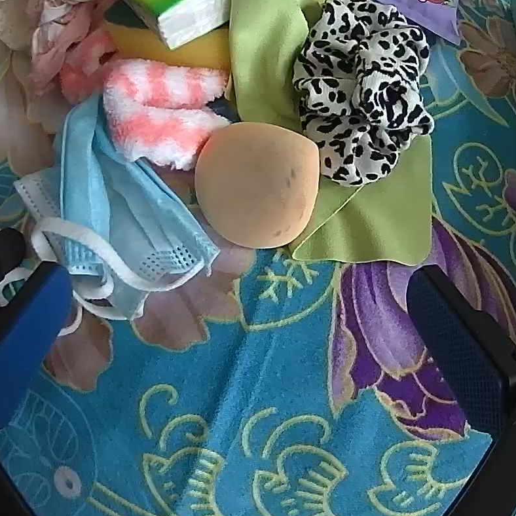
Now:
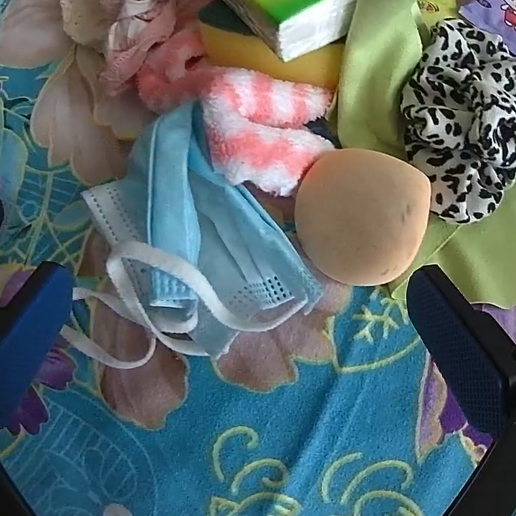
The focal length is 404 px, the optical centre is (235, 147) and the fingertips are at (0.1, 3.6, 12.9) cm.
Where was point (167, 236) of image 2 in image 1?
[75, 210]
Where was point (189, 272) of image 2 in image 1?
[93, 239]
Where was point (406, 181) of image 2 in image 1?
[289, 147]
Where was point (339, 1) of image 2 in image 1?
out of view
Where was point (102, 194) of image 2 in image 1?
[29, 181]
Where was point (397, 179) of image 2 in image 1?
[280, 146]
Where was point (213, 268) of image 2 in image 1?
[126, 239]
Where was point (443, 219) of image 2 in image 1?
[337, 182]
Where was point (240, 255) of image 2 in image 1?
[149, 225]
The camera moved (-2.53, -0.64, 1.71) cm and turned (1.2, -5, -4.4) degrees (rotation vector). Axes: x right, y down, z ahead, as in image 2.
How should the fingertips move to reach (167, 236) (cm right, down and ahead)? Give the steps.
Same point in image 1: (75, 210)
Lens distortion: too large to triangulate
Depth ≈ 12.2 cm
Right of the camera = (x - centre x) · depth / focal length = (167 - 235) · 12.2 / 404 = -2.1 cm
Down from the camera = (y - centre y) · depth / focal length = (236 - 147) · 12.2 / 404 = 2.7 cm
Offset = (right, down, depth) - fingertips = (-2.1, 2.7, 12.2) - (0.1, 3.6, 12.9) = (-2.2, -0.9, -0.7) cm
Would the fingertips close on that exact spot? maybe
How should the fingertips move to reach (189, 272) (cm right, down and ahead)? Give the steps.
Same point in image 1: (93, 239)
Lens distortion: too large to triangulate
Depth ≈ 11.4 cm
Right of the camera = (x - centre x) · depth / focal length = (189 - 235) · 11.4 / 404 = -1.3 cm
Down from the camera = (y - centre y) · depth / focal length = (272 - 147) · 11.4 / 404 = 3.5 cm
Offset = (right, down, depth) - fingertips = (-1.3, 3.5, 11.4) - (0.1, 3.6, 12.9) = (-1.4, -0.1, -1.5) cm
Would the fingertips close on that exact spot? yes
